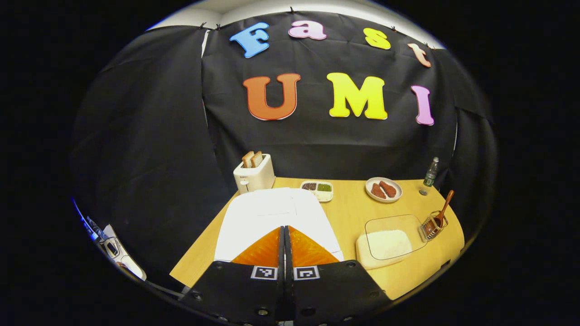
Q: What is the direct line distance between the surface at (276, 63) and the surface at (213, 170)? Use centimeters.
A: about 80.2 centimeters
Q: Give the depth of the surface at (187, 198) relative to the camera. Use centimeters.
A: about 64.9 centimeters
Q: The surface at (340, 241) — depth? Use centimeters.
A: about 38.0 centimeters
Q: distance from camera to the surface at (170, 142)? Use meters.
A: about 0.529 meters
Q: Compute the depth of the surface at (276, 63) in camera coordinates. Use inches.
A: about 23.1 inches
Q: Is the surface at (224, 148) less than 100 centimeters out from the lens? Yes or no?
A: yes
